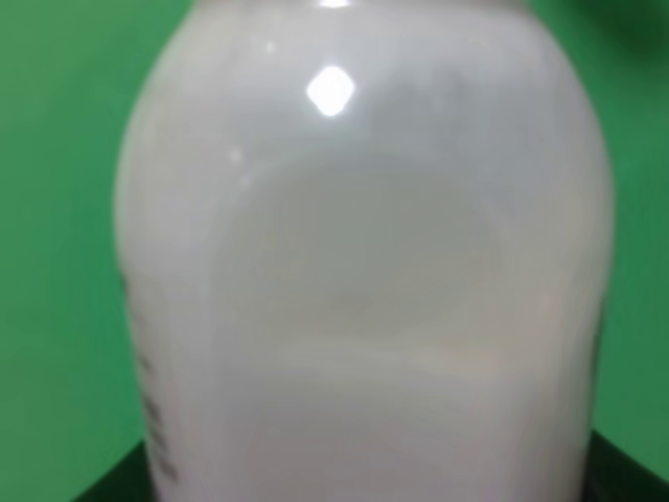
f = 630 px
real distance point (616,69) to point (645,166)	4.8 cm
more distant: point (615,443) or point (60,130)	Point (60,130)
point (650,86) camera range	29.0 cm
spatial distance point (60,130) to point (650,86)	26.6 cm
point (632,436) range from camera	10.2 cm
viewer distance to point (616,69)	29.2 cm
